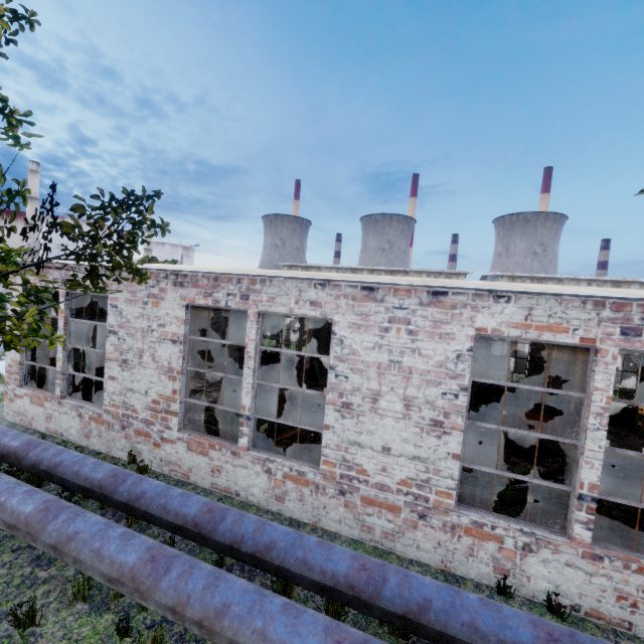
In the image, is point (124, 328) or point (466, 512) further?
point (124, 328)

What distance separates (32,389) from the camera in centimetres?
992

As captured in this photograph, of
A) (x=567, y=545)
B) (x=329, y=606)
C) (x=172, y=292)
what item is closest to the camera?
(x=329, y=606)

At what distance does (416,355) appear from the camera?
230 inches

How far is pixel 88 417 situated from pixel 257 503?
18.2 ft

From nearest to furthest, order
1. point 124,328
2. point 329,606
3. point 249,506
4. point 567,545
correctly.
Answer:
point 329,606
point 567,545
point 249,506
point 124,328

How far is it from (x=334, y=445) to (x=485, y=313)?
3.75 m

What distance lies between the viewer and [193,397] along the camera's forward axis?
1360cm

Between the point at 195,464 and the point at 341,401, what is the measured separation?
160 inches

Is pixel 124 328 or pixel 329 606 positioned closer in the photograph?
pixel 329 606

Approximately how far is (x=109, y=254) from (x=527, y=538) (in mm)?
8262

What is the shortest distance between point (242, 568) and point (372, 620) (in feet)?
7.29

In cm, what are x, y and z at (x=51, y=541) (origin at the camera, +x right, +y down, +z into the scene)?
(-360, 293, 429)

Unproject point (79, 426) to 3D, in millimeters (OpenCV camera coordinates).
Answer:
(-6793, 2924, 9039)

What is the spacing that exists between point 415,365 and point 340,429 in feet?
6.39

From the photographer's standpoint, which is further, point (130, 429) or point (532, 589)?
point (130, 429)

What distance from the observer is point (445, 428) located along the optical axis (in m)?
5.71

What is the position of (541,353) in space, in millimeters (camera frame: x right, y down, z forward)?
(10701, 1543, 15672)

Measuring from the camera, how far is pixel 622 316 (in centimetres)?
481

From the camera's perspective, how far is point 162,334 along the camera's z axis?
7.91 metres

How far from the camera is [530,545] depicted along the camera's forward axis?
5.29 meters

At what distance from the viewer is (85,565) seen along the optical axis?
160 inches

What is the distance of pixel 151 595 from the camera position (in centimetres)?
368
